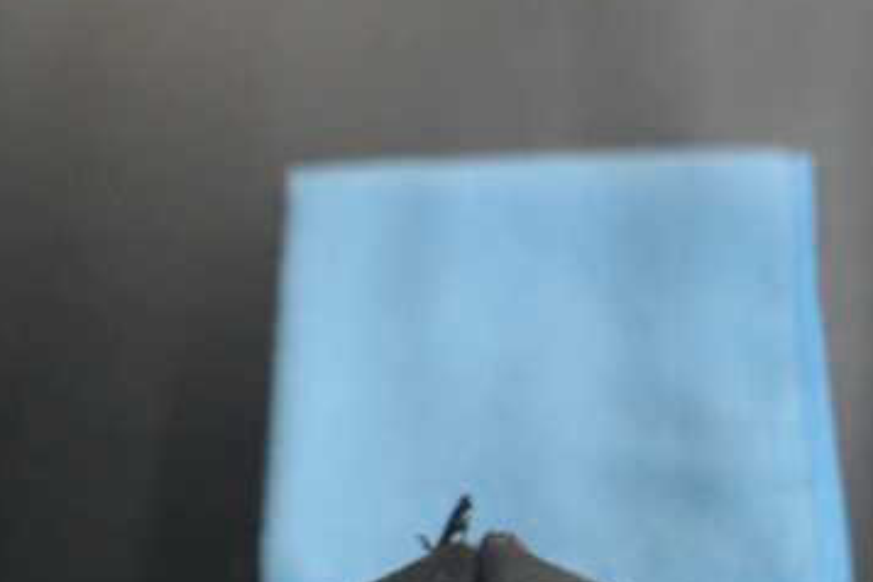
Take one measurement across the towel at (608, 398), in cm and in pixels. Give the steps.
Real span ~ 15.7 cm
Edges: (272, 398), (830, 398)
Span in the image = 830 - 272 = 558 px
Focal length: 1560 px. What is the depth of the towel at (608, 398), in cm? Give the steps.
Distance = focal length * real span / span in the image = 1560 * 15.7 / 558 = 43.9 cm
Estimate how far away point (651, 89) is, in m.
0.485
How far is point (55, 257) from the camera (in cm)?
46.9
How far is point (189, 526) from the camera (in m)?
0.430
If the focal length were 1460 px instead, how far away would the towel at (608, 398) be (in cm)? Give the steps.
Distance = focal length * real span / span in the image = 1460 * 15.7 / 558 = 41.1 cm
